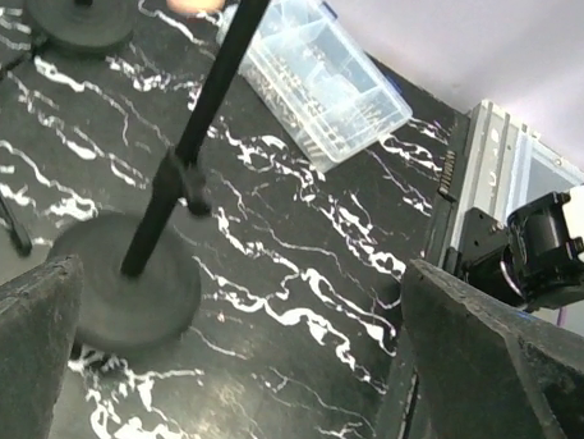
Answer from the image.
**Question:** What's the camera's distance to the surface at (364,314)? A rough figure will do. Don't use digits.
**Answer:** fifty-three centimetres

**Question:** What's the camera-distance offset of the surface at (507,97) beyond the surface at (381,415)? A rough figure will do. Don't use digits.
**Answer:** twenty-six centimetres

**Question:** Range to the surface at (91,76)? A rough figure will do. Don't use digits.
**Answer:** fifty-one centimetres

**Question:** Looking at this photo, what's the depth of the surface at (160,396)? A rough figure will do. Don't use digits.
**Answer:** forty-one centimetres

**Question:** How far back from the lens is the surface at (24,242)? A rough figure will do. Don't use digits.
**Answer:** forty centimetres

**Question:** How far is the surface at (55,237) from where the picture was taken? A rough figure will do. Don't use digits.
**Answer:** forty-three centimetres

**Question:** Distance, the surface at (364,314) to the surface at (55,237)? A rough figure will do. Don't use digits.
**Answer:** twenty-nine centimetres

